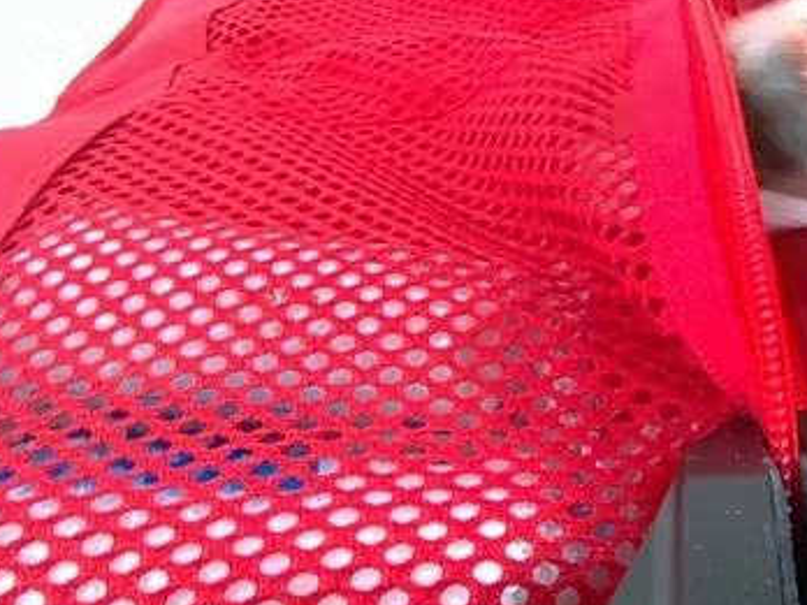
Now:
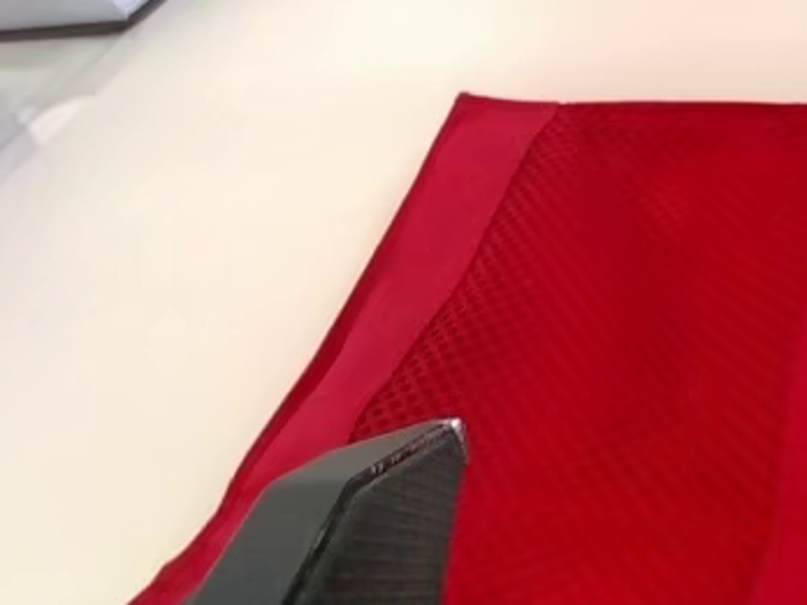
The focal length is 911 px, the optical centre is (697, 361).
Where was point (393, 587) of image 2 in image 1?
on the gripper
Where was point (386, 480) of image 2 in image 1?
on the gripper
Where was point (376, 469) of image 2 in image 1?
on the gripper
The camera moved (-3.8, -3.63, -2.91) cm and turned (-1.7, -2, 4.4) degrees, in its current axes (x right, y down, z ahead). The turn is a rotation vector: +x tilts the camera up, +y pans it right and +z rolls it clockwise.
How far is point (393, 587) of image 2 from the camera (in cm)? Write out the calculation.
In image 1: it moves with the camera, so can't triangulate
Depth ≈ 7.9 cm
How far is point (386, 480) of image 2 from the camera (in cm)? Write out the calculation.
In image 1: it moves with the camera, so can't triangulate
Depth ≈ 8.1 cm
